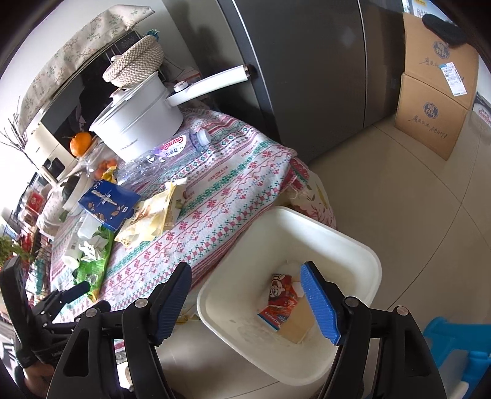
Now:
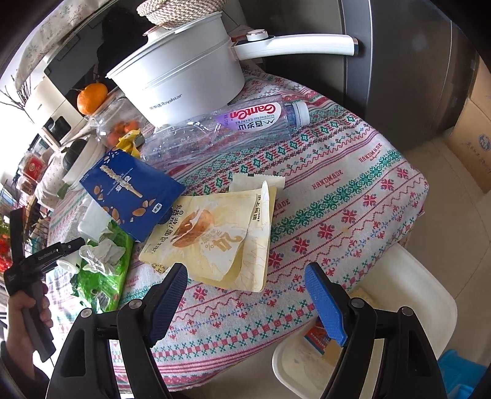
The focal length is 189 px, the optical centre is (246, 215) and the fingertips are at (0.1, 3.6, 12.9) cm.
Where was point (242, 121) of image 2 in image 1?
[166, 150]
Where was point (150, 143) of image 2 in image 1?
[121, 173]
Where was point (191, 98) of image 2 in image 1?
[144, 139]
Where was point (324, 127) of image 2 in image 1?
[224, 141]
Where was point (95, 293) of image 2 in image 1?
[89, 276]
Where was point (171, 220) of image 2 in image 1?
[133, 216]
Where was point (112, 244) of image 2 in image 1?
[100, 237]
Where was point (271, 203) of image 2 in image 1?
[173, 195]
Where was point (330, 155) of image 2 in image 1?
[222, 158]
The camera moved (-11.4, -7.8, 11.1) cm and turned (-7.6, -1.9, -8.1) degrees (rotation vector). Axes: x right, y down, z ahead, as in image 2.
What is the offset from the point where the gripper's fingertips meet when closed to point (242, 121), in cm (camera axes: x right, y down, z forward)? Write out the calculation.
Match in image 1: (166, 150)
Lens distortion: too large to triangulate
Depth: about 19.3 cm
Right of the camera: about -0.5 cm
Down from the camera: about -10.6 cm
From the fingertips = (right, down, depth) - fingertips = (-0.5, -10.6, 19.3) - (0.1, 3.6, 12.9) = (-0.6, -14.2, 6.4) cm
Between the fingers? no
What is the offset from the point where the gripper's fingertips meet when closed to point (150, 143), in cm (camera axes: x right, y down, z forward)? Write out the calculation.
Match in image 1: (121, 173)
Lens distortion: too large to triangulate
Depth: about 22.5 cm
Right of the camera: about -13.5 cm
Down from the camera: about -10.2 cm
From the fingertips = (right, down, depth) - fingertips = (-13.5, -10.2, 22.5) - (0.1, 3.6, 12.9) = (-13.6, -13.8, 9.6) cm
Between the fingers? no
